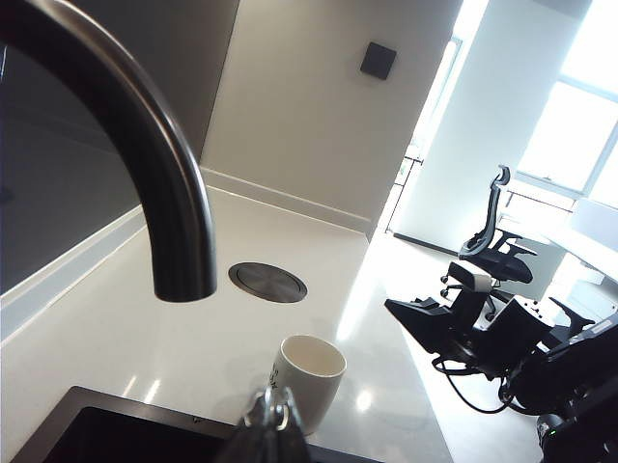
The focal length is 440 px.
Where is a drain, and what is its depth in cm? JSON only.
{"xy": [266, 282], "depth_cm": 89.1}
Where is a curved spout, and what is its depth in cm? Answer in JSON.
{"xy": [56, 34], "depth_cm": 13.9}
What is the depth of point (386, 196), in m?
1.392
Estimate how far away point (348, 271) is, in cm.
108.3
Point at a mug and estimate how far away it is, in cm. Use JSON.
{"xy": [314, 361], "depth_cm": 57.9}
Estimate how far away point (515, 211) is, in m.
3.852
